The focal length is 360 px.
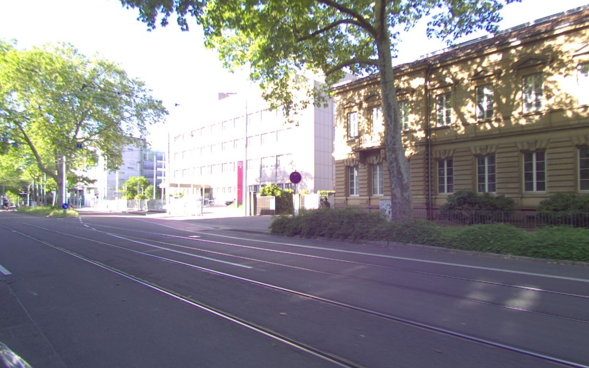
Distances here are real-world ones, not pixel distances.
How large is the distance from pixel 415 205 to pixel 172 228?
463 inches

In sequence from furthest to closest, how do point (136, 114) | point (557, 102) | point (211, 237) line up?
point (136, 114)
point (557, 102)
point (211, 237)

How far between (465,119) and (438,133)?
1827mm

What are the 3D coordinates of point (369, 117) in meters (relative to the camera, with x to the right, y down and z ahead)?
(5.65, -4.82, 26.45)

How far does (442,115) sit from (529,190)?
324 inches

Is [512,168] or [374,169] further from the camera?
[374,169]

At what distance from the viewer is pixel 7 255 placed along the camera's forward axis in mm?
9261

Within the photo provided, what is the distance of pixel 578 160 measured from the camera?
17.7 m

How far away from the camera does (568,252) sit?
28.2 feet

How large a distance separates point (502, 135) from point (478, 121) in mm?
1683

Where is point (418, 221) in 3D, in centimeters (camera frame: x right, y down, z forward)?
(427, 125, 1205)

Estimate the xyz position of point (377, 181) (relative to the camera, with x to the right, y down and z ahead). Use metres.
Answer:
(6.15, -0.17, 26.12)

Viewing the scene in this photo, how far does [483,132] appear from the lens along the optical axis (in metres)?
20.7

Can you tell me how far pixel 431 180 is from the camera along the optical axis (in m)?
23.0

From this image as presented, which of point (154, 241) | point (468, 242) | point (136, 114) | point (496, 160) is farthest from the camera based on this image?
point (136, 114)

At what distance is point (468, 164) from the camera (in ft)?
70.2

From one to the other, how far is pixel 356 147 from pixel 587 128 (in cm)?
1339

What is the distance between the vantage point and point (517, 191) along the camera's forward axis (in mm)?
19423

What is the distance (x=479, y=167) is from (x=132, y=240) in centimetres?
1930

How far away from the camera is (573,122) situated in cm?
1764

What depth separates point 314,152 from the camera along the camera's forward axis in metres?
60.9

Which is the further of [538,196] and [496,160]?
[496,160]
